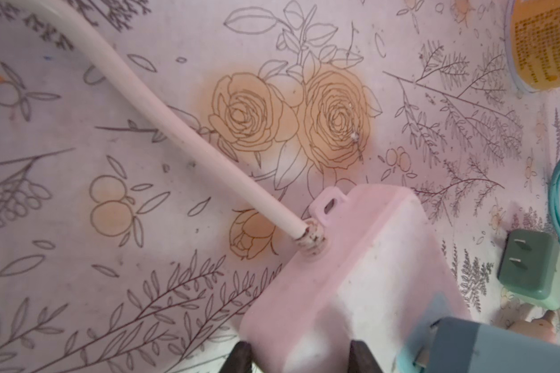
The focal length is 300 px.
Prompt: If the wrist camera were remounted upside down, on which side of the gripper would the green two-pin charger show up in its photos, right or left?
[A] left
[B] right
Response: A

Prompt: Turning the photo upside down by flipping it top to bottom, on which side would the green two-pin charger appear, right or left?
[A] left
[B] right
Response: B

